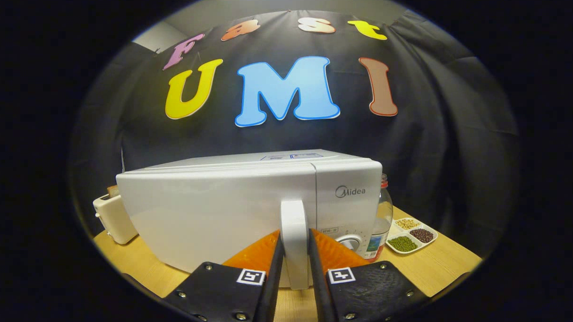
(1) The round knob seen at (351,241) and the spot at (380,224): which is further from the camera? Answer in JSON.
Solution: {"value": "spot at (380,224)"}
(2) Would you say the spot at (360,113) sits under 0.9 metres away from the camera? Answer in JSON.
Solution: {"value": true}
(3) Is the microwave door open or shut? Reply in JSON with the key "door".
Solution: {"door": "shut"}
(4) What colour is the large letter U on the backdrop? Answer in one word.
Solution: Yellow
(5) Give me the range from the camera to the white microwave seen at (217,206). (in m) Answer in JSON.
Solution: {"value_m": 0.135}
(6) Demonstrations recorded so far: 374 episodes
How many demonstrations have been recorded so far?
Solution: So far, 374 episodes have been recorded.
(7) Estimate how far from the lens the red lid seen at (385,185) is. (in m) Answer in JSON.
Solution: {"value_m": 0.177}
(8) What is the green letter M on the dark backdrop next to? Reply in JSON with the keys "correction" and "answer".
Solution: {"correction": "The letter M is blue, not green.", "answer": "It is between the letters U and I."}
